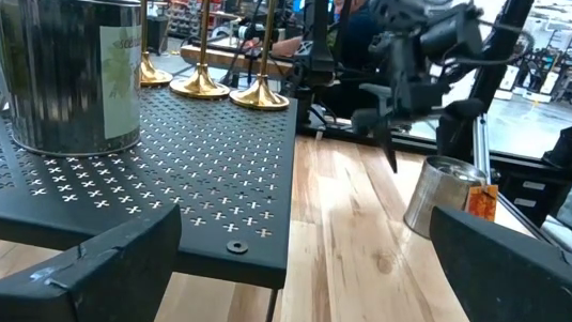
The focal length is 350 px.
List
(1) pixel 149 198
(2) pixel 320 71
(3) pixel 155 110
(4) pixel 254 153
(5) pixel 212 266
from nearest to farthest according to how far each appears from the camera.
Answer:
(5) pixel 212 266 < (1) pixel 149 198 < (4) pixel 254 153 < (3) pixel 155 110 < (2) pixel 320 71

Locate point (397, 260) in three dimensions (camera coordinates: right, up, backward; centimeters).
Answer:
(12.7, -11.4, -39.6)

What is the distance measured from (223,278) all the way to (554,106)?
4609mm

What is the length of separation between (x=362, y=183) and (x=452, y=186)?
0.16 m

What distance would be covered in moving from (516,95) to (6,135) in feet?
15.37

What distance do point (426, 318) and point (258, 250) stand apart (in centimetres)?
24.6

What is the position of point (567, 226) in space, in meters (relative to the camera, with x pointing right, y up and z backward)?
(2.030, -0.472, -2.523)

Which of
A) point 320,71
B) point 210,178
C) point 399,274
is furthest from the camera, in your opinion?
point 320,71

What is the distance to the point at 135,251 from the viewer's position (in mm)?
78

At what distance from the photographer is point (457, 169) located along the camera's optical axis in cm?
45.2

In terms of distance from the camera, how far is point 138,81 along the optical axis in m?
0.23

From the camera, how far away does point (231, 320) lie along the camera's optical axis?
0.28 meters

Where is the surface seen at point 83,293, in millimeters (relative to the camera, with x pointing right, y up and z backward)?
(-37, -24, -61)

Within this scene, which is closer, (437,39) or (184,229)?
(184,229)

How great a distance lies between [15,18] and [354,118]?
43.7 centimetres

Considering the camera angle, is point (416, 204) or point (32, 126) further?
point (416, 204)

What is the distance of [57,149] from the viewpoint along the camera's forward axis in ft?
0.66

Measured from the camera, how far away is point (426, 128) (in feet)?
2.92

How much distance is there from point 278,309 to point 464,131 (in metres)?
0.63

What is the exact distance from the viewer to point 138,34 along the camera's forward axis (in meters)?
0.21

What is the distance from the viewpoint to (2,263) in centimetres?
29.4

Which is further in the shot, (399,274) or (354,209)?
(354,209)

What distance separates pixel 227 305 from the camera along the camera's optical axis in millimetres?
292
